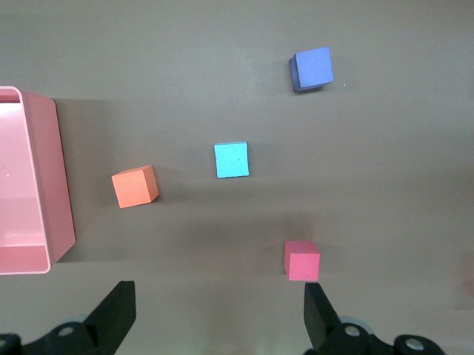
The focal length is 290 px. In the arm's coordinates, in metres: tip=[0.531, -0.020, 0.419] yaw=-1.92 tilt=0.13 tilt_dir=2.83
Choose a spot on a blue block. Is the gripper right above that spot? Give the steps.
Blue block: pixel (231, 154)
Where the gripper would land: (232, 170)
Error right in the image: about -0.001 m
Error up in the image: about 0.028 m
Image right, in the arm's axes = (cos(yaw), sin(yaw)) = (cos(-1.92), sin(-1.92)) = (-0.342, -0.940)
Image up, in the arm's axes = (-sin(yaw), cos(yaw)) = (0.940, -0.342)
Move = error right * image right + error up * image up = -0.001 * (-0.342, -0.940) + 0.028 * (0.940, -0.342) = (0.027, -0.009) m
Target = tip + move = (0.531, -0.020) + (0.027, -0.009) = (0.558, -0.029) m
Distance to move = sqrt(0.027^2 + (-0.009)^2) = 0.028 m
Lined up (within 0.02 m)? 0.028 >= 0.02, so no
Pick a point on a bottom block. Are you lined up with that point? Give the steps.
Bottom block: pixel (301, 254)
Where the gripper would land: (232, 170)
Error right in the image: about 0.131 m
Error up in the image: about -0.169 m
Image right, in the arm's axes = (cos(yaw), sin(yaw)) = (cos(-1.92), sin(-1.92)) = (-0.342, -0.940)
Image up, in the arm's axes = (-sin(yaw), cos(yaw)) = (0.940, -0.342)
Move = error right * image right + error up * image up = 0.131 * (-0.342, -0.940) + (-0.169) * (0.940, -0.342) = (-0.204, -0.065) m
Target = tip + move = (0.531, -0.020) + (-0.204, -0.065) = (0.327, -0.085) m
Distance to move = sqrt((-0.204)^2 + (-0.065)^2) = 0.214 m
Lined up (within 0.02 m)? 0.214 >= 0.02, so no
